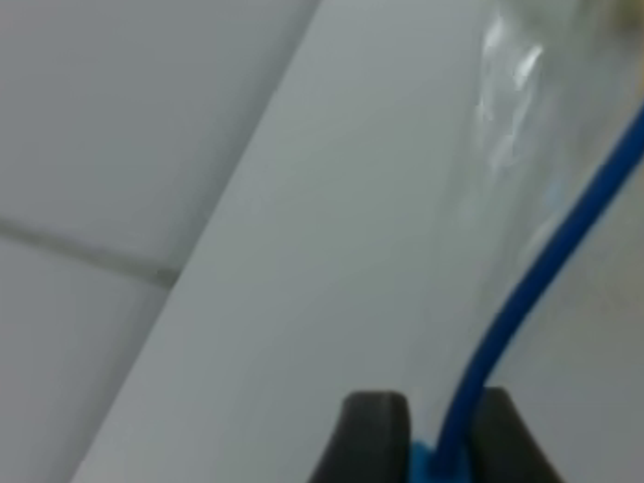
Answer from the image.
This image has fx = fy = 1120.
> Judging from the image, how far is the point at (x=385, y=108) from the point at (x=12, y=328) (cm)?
~23.4 centimetres
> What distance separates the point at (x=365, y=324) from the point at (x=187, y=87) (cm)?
Somewhere around 20.4 centimetres.
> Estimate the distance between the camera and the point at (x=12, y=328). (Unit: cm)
Its depth is about 51.4 centimetres.
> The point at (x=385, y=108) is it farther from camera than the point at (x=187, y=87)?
No.
